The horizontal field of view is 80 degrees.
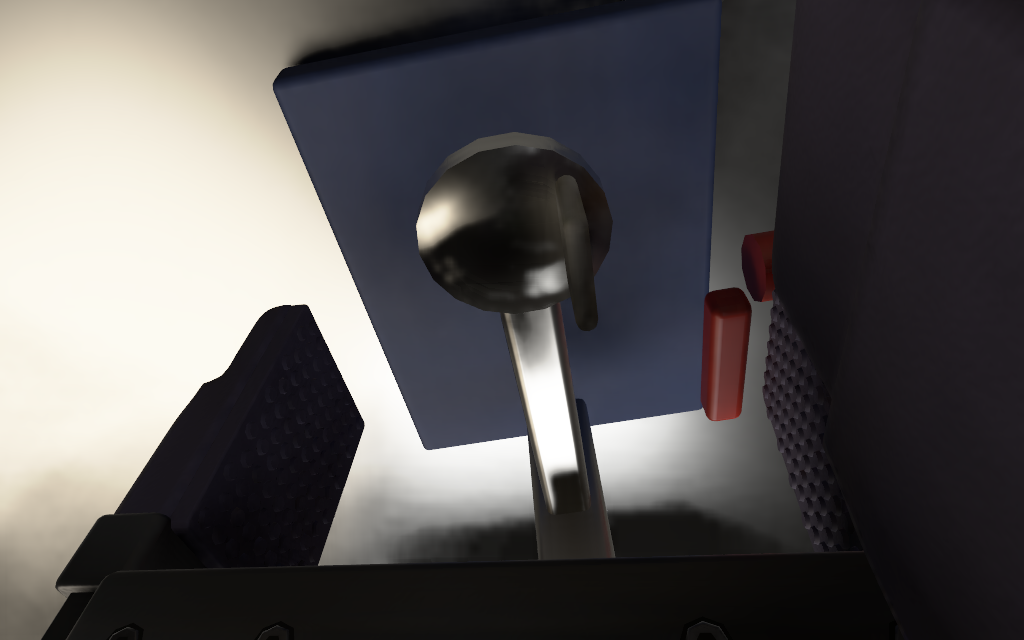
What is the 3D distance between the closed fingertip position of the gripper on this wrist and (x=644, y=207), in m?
0.043

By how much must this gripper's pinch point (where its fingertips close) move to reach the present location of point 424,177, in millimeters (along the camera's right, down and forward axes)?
(-26, -38, 6)

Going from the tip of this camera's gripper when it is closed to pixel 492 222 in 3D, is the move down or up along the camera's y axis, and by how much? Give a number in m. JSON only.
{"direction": "up", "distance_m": 0.020}

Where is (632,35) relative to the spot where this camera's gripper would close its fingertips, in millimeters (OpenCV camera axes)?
(17, -62, -11)

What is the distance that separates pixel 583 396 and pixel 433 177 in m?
0.114

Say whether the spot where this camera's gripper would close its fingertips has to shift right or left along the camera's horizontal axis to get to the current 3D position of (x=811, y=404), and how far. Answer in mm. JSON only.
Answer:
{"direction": "right", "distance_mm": 42}

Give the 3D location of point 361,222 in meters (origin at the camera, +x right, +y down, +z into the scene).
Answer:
(-0.035, -0.023, 0.143)

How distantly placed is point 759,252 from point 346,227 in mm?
90

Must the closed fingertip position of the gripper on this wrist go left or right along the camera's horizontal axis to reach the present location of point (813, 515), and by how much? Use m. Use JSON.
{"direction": "right", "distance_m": 0.044}

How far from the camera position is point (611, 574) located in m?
0.063

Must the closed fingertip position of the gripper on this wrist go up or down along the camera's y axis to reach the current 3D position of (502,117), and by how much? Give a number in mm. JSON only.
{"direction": "up", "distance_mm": 49}

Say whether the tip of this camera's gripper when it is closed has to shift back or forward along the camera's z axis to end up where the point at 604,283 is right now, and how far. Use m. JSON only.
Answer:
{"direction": "forward", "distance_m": 0.027}

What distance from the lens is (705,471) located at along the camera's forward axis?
0.229m

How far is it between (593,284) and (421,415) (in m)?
0.119

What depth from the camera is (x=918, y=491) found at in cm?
3.6

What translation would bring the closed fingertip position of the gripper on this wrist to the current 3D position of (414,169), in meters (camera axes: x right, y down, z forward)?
(-0.028, -0.040, 0.004)

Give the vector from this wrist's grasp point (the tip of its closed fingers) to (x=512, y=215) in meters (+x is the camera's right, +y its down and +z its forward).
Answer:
(-0.006, -0.021, -0.048)

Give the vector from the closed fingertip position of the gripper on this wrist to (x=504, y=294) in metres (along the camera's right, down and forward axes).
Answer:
(-0.007, -0.010, -0.039)

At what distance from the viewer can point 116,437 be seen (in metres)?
0.201

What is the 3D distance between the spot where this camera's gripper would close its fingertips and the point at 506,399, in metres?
0.056
